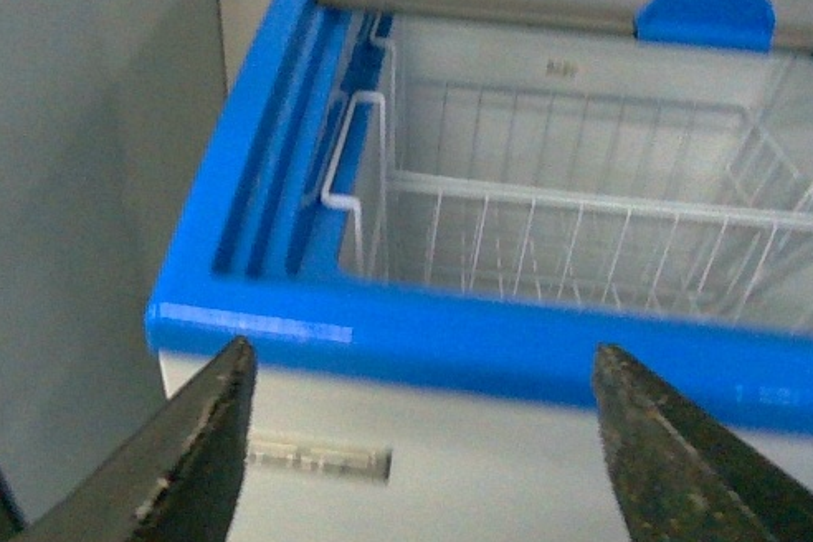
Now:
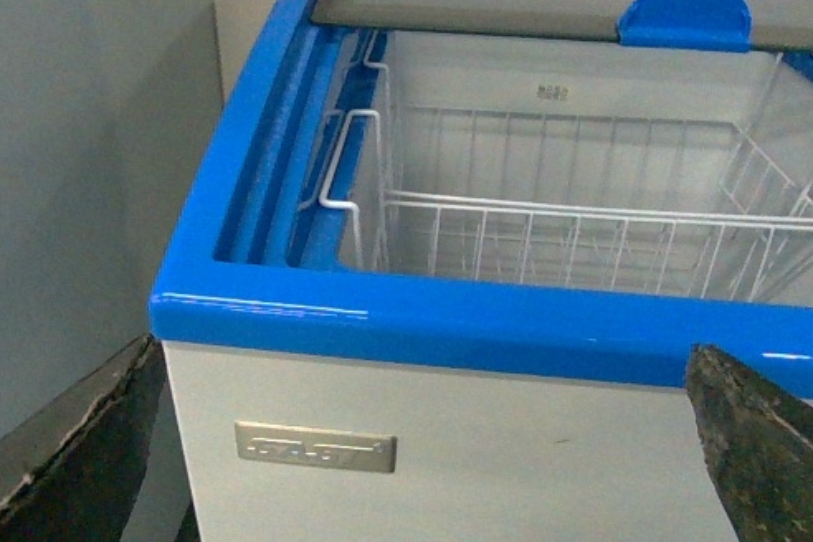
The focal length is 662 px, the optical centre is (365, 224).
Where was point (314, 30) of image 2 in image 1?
[321, 13]
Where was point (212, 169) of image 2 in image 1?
[212, 171]
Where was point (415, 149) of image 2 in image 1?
[419, 120]
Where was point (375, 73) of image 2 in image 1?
[382, 53]
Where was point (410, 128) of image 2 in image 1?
[415, 99]
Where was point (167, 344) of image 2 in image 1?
[164, 355]
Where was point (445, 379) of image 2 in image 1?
[442, 400]
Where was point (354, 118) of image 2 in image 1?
[358, 105]
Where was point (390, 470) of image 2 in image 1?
[384, 477]
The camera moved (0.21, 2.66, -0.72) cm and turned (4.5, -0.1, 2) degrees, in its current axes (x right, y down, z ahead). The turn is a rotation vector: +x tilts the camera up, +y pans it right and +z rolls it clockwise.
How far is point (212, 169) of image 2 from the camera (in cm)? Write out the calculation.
Same point in image 1: (212, 171)
Lens distortion: small
With the camera's turn undone = (212, 171) rotated by (-4.5, 0.1, -2) degrees = (213, 228)
Shift in y = 228 - 169 = 59 px
Pixels from centre = 228 - 224 = 4 px
Depth = (focal length * move down - pixels from centre * move ahead) / shift = (662 * 2.66 - 4 * (-0.72)) / 59 = (1760.92 - (-2.88)) / 59 = 1763.8 / 59 = 29.9 cm
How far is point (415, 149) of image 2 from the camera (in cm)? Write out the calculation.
Same point in image 1: (419, 120)
Lens distortion: small
With the camera's turn undone = (419, 120) rotated by (-4.5, 0.1, -2) degrees = (417, 171)
Shift in y = 171 - 149 = 22 px
Pixels from centre = 171 - 224 = -53 px
Depth = (focal length * move down - pixels from centre * move ahead) / shift = (662 * 2.66 - (-53) * (-0.72)) / 22 = (1760.92 - 38.16) / 22 = 1722.76 / 22 = 78.3 cm
